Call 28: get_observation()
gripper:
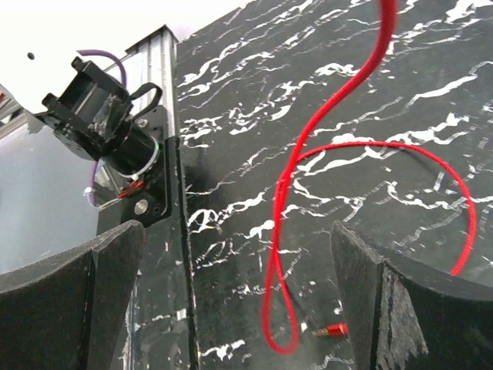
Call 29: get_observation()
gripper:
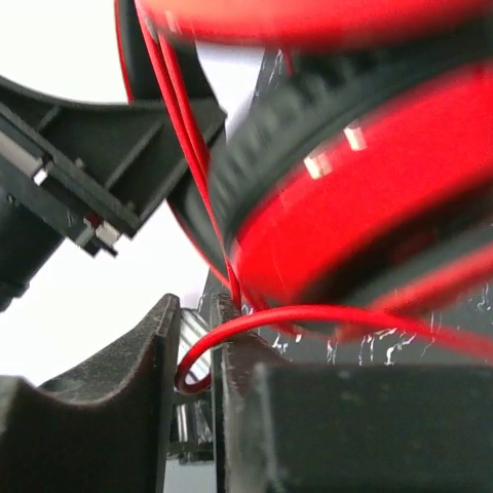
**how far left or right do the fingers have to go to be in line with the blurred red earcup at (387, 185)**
38 mm right

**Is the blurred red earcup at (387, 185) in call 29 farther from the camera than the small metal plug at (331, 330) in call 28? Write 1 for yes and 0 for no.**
0

